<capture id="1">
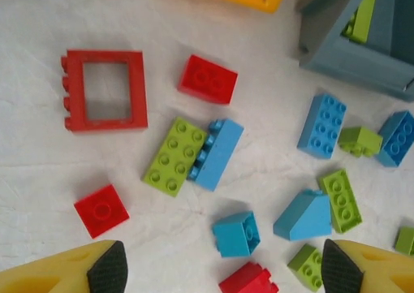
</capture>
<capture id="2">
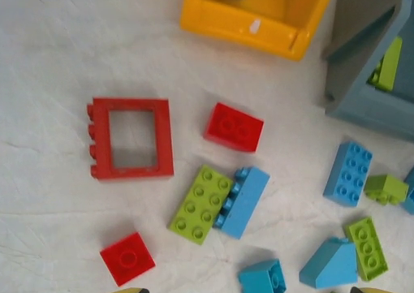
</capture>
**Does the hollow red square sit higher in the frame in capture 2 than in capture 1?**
no

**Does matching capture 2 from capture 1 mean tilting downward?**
no

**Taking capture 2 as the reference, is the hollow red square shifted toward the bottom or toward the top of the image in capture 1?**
toward the top

